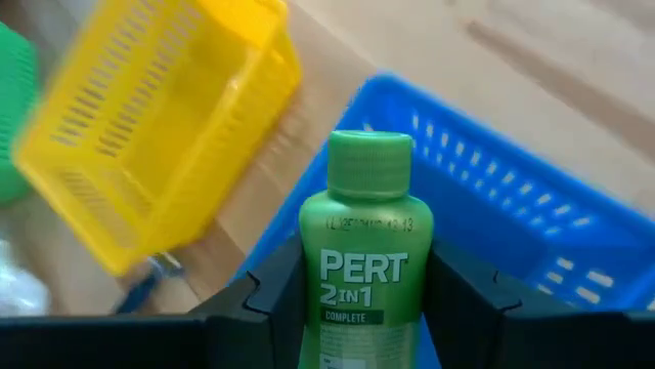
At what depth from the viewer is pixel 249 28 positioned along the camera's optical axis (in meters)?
0.190

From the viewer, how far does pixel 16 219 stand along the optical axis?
0.879 ft

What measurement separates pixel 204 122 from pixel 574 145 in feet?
0.681

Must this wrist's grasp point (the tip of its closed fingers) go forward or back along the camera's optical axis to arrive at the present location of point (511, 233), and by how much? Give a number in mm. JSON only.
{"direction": "forward", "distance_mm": 45}

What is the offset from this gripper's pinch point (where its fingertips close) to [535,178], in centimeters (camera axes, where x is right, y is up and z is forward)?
(6.1, 2.1, 0.8)

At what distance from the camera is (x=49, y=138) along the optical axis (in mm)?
199

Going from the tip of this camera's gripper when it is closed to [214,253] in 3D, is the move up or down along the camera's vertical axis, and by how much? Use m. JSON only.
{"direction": "down", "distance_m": 0.024}

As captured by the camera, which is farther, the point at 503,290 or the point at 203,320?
the point at 503,290

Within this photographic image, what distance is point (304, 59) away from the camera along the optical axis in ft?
0.661

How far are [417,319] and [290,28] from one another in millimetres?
186

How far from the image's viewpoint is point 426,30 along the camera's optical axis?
7.07 inches

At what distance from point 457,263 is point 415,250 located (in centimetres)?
1.0

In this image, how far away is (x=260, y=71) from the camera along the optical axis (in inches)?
5.95

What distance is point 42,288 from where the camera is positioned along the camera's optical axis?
0.753 feet

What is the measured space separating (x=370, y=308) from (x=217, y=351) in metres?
0.049

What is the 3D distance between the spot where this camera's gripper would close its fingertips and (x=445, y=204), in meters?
0.070

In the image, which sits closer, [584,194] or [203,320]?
[203,320]

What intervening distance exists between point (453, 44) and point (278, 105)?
0.100m

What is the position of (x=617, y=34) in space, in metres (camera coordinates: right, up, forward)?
(0.130, 0.069, 0.152)

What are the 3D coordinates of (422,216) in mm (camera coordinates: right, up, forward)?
(22, -8, 82)

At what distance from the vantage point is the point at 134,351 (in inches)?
1.37

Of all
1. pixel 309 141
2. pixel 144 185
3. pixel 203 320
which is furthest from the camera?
pixel 144 185

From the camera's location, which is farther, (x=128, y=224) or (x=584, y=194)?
(x=128, y=224)

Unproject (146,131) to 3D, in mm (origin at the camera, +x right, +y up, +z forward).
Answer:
(-131, 37, 231)

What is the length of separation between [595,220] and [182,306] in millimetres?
220

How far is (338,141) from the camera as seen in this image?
8.2cm

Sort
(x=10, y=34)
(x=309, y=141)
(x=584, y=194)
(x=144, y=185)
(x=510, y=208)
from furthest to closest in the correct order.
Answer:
(x=10, y=34) → (x=144, y=185) → (x=309, y=141) → (x=510, y=208) → (x=584, y=194)
